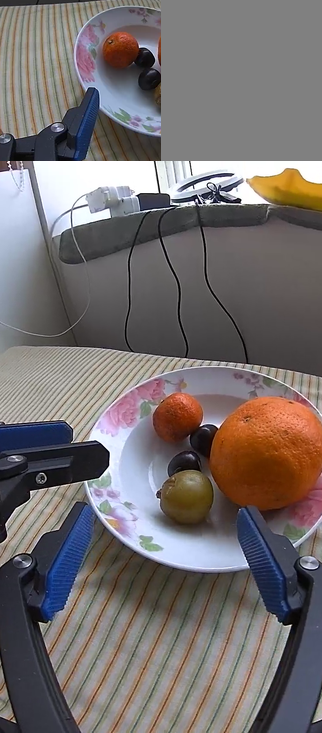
Input: Camera distance of the spot at pixel (75,94) in cm? Round it.
Output: 19 cm
Input: Along the viewing direction, how far away is the spot at pixel (76,129) in cm? Round it.
Output: 9 cm
Input: Depth reading at the spot at pixel (108,49) in cm? Round it.
Output: 19 cm
Input: What's the straight distance from the spot at pixel (117,56) over to the spot at pixel (29,153) in cm? Round it.
Output: 13 cm
Input: From the camera's viewpoint, is the spot at pixel (136,99) closer in than the spot at pixel (10,54)?
Output: yes
